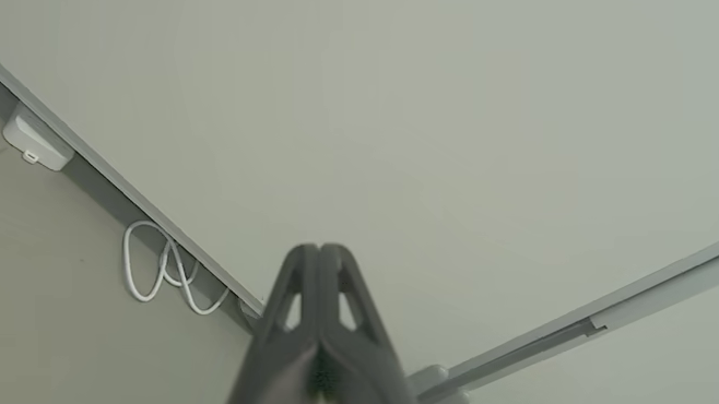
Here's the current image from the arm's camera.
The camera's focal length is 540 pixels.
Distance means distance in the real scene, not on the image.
[request] Point (158, 297) from point (143, 328), distance? Round it.
[reply] 7 cm
[request] What distance is point (143, 328) from the camera at? Round it.
[reply] 75 cm
[request] how far away is point (501, 244) from point (85, 123)
Round it.
[reply] 63 cm
[request] Depth reading at point (637, 209)? Round it.
[reply] 78 cm
[request] Depth to point (158, 297), please. Round it.
[reply] 80 cm
[request] How far back from the lens is point (57, 387)? Round it.
[reply] 59 cm
[request] How far off is point (518, 197) from whoever took this picture? Round it.
[reply] 77 cm
